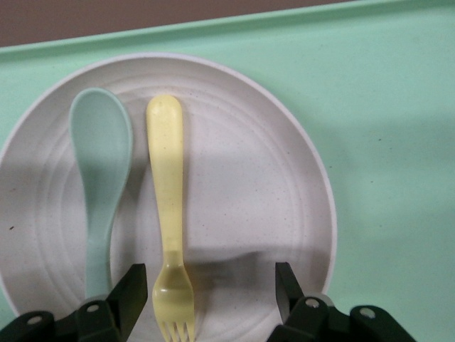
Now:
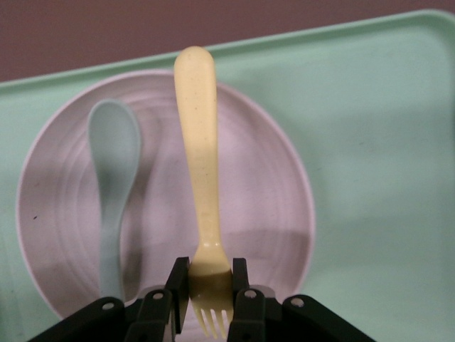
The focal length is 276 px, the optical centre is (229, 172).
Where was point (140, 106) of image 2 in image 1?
[131, 96]
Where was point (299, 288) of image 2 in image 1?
hidden
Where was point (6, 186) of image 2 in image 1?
out of view
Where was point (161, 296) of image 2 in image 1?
on the gripper
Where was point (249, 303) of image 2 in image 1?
on the gripper
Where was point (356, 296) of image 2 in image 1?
hidden
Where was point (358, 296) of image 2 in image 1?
hidden
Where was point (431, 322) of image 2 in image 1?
out of view
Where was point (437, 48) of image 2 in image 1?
out of view
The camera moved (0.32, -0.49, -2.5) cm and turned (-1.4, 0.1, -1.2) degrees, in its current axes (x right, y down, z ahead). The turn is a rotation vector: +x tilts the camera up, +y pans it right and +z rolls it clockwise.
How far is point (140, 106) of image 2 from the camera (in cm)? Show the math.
Same point in image 1: (131, 96)
Lens distortion: small
Corrected for the turn = (131, 96) rotated by (1.4, -0.1, 1.2) degrees = (131, 87)
Shift in y = 87 − 106 = -19 px
Pixels from centre = 87 − 172 = -85 px
Depth = (focal length × move down − pixels from centre × move ahead) / shift = (276 × (-0.49) − (-85) × (-2.5)) / (-19) = (-135.24 − 212.5) / (-19) = -347.74 / (-19) = 18.3 cm
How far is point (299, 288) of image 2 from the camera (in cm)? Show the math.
Same point in image 1: hidden, so can't triangulate
Estimated depth ≈ 19.7 cm
